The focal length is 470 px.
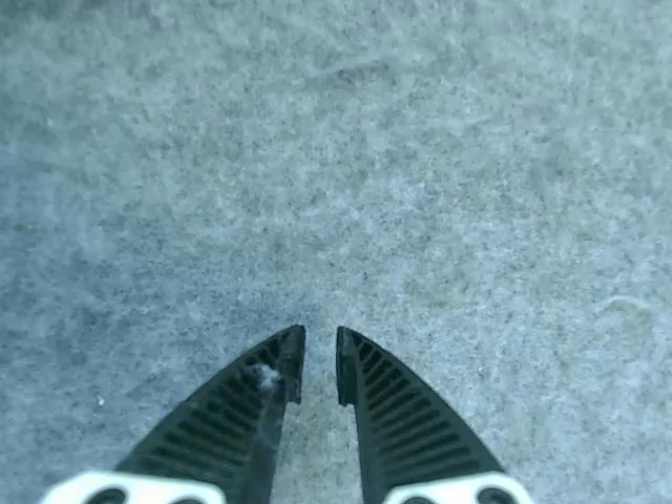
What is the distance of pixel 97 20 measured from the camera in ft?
0.51

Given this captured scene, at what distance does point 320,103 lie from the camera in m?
0.17

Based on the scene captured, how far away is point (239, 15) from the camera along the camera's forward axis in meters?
0.17

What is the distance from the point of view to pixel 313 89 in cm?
16.9

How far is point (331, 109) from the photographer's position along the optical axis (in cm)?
16.9
